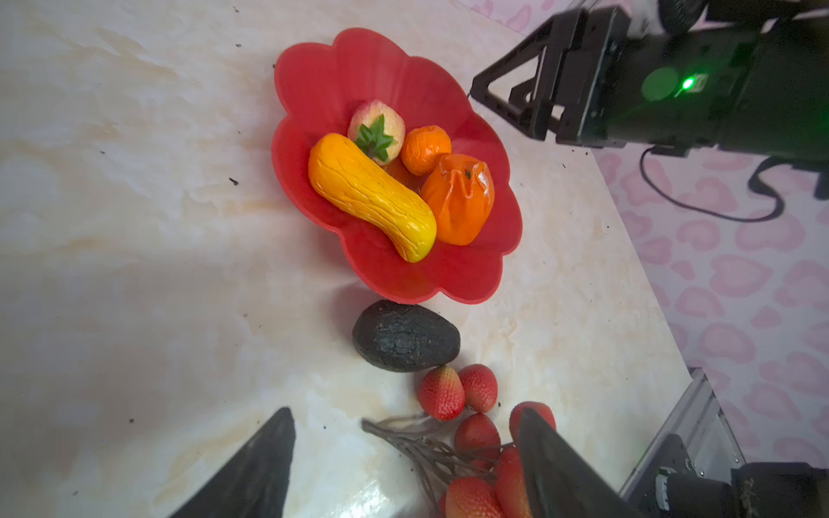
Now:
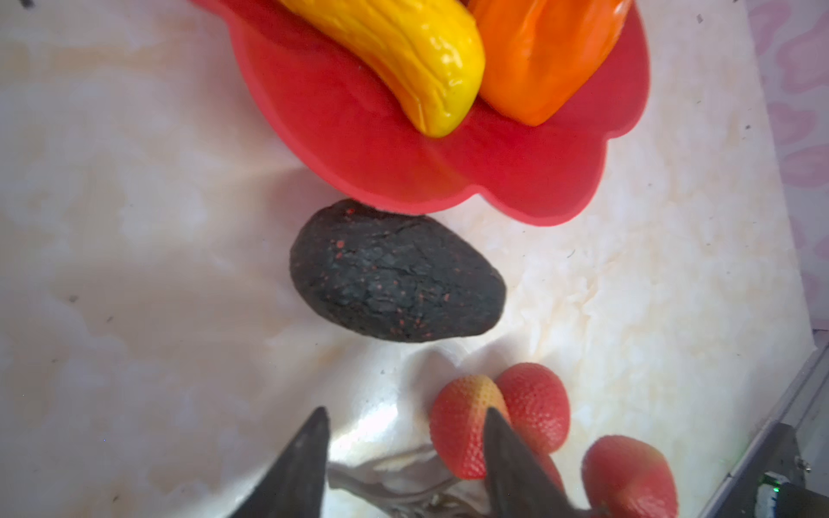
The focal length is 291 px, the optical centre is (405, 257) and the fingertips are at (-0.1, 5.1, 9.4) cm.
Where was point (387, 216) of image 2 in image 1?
[397, 306]
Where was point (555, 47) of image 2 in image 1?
[459, 215]
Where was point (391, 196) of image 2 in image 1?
[399, 295]
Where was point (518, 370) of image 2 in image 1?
[467, 366]
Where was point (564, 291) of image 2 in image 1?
[495, 326]
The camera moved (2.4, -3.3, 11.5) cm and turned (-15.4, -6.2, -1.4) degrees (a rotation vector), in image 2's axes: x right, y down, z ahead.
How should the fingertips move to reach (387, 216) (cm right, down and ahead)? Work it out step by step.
Same point in image 1: (397, 306)
Lens distortion: small
Corrected for the turn = (397, 306) rotated by (15.4, 6.2, 1.4) degrees = (428, 227)
Parallax in x = 428 - 387 = 41 px
Pixels from centre = 428 - 405 = 23 px
Depth = (focal length · move right - pixels from centre · move ahead) / parallax = (291 · 2.4 - 23 · 11.5) / 41 = (698.4 - 264.5) / 41 = 433.9 / 41 = 10.6 cm
Right of the camera = (x - centre x) · depth / focal length = (387 - 405) · 10.6 / 291 = -0.7 cm
Down from the camera = (y - centre y) · depth / focal length = (216 - 257) · 10.6 / 291 = -1.5 cm
Offset = (right, down, depth) - fingertips = (-0.7, -1.5, 10.6) - (-0.1, 5.1, 9.4) = (-0.6, -6.6, 1.2) cm
Would the fingertips close on that exact spot? no
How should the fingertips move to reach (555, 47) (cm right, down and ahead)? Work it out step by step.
Same point in image 1: (459, 215)
Lens distortion: small, but non-square pixels can throw off triangulation
Depth ≈ 12.4 cm
Right of the camera ≈ 6.4 cm
Down from the camera ≈ -8.4 cm
Offset = (right, down, depth) - fingertips = (6.4, -8.4, 12.4) - (-0.1, 5.1, 9.4) = (6.5, -13.5, 3.0) cm
Would the fingertips close on that exact spot? no
